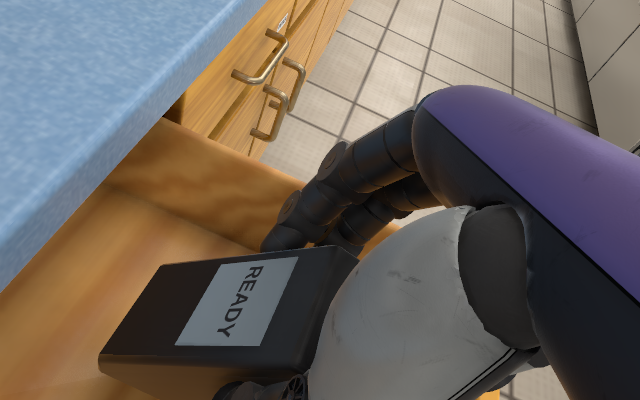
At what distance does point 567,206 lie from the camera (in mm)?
110

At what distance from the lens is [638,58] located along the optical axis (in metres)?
1.80

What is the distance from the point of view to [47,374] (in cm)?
35.5

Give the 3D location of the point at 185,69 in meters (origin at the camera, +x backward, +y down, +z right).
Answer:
(-0.354, -0.094, -0.097)

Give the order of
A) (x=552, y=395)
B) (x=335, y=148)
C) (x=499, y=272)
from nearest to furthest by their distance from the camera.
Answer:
(x=499, y=272)
(x=335, y=148)
(x=552, y=395)

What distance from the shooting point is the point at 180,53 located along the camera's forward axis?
0.34m

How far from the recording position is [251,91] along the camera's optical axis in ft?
2.36

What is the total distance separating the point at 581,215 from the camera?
0.11m

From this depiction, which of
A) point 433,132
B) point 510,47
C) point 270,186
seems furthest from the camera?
point 510,47

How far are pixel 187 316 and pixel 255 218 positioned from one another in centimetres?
16.7

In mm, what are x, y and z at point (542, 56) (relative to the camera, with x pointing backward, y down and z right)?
(-2414, -709, 1099)

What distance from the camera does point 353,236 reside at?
31.1cm

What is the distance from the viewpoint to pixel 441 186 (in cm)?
17.4

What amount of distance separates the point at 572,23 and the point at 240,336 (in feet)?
10.52

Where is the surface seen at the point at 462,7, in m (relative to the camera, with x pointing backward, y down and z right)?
(-2.479, -0.977, 0.723)

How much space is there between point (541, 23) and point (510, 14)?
0.681 feet

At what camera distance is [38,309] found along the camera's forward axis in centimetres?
38.2

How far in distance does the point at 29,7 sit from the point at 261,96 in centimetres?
50.7

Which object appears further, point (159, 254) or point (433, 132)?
point (159, 254)

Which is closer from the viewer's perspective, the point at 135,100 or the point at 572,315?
the point at 572,315

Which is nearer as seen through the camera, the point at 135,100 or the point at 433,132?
the point at 433,132

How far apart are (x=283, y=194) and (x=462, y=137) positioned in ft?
0.87

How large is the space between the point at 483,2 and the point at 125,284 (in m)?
2.68
